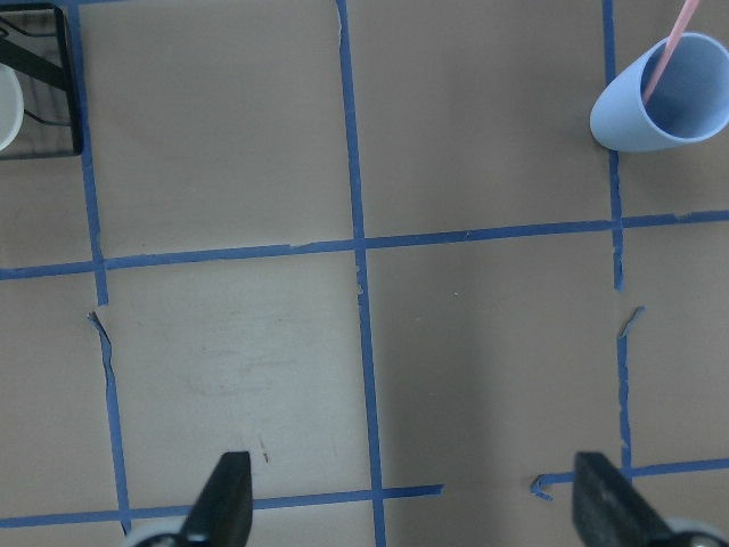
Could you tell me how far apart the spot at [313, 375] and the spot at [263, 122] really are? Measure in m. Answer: That's roughly 0.24 m.
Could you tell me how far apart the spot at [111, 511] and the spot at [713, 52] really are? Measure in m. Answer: That's roughly 0.65 m.
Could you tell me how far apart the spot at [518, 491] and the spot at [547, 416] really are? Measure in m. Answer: That's roughly 0.08 m.
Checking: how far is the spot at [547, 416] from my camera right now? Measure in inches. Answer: Somewhere near 20 in.
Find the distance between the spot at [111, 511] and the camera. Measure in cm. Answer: It's 50 cm away.
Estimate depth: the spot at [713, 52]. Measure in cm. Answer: I'd estimate 39 cm.
